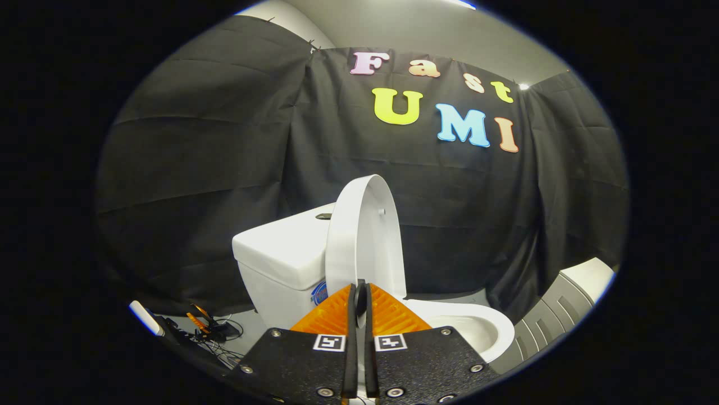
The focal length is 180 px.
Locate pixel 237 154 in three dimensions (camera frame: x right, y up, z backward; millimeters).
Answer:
(-636, 314, -721)

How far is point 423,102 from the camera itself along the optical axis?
0.969 m

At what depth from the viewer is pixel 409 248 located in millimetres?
1033

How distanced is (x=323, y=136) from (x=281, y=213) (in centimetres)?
58.8

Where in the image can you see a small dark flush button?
(323, 216)

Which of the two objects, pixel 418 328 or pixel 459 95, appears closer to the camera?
pixel 418 328

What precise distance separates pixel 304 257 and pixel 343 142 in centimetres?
99.4

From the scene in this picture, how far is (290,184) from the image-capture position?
1031 mm

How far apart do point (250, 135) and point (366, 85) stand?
2.743 feet

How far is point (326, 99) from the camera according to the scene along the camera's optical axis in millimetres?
973

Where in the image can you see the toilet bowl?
(477, 332)

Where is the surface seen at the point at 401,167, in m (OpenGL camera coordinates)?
(0.207, 0.276, -1.005)

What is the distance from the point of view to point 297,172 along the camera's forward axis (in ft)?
3.291

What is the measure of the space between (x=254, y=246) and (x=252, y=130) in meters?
0.919

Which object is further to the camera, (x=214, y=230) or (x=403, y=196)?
(x=403, y=196)

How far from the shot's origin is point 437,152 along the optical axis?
979 millimetres

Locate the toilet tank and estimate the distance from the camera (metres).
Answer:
(281, 253), 0.174 metres

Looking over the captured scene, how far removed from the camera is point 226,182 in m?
0.691

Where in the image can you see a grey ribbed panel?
[559, 311]

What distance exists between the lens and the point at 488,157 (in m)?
0.943

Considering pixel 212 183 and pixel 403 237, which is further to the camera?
pixel 403 237
